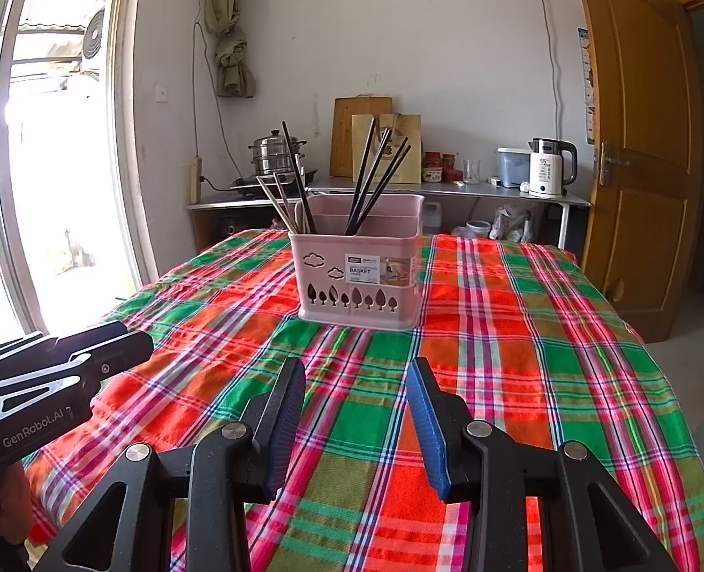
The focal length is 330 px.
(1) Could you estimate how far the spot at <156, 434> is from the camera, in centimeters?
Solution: ~23.1 centimeters
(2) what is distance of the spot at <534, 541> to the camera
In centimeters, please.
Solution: ~13.4 centimeters
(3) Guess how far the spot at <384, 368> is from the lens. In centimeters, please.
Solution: ~31.7 centimeters
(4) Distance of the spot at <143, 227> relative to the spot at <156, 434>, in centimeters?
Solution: ~138.0 centimeters
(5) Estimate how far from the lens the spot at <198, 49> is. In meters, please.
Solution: ~1.264 meters
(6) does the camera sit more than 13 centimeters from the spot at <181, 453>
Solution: no
